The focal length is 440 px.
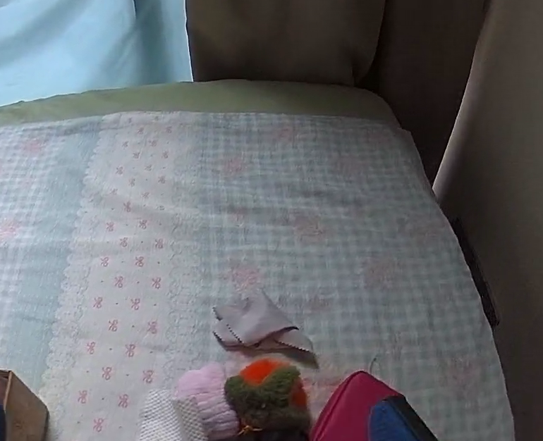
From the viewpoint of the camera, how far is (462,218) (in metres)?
0.860

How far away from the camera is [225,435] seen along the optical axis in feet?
1.242

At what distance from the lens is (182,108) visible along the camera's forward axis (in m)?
0.773

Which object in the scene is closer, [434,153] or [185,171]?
[185,171]

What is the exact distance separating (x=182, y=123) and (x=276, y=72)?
0.815 feet

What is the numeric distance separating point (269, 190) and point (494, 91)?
18.82 inches

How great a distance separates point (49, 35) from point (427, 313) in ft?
3.342

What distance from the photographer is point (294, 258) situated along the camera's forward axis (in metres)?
0.556

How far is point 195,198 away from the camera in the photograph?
24.32 inches

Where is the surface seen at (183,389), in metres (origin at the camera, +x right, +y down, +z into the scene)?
(-0.082, 0.165, 0.393)

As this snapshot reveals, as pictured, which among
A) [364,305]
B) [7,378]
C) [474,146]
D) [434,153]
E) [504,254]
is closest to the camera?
[7,378]

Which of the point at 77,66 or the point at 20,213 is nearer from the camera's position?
the point at 20,213

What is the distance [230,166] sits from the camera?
66.4cm

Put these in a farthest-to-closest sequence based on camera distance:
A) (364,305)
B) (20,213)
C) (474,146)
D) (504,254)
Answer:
(474,146) > (504,254) > (20,213) > (364,305)

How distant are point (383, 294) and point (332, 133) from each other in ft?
1.042

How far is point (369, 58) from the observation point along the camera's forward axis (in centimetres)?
81.7

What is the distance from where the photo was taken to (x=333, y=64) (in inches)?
32.68

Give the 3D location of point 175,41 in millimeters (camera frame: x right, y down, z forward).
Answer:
(-218, -453, 1001)

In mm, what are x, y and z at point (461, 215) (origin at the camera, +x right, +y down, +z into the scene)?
(408, -20, 866)

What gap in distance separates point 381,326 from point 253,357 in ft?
0.517

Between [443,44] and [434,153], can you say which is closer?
[443,44]

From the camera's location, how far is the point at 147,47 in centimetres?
99.9

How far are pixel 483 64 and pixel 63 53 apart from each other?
0.961 metres
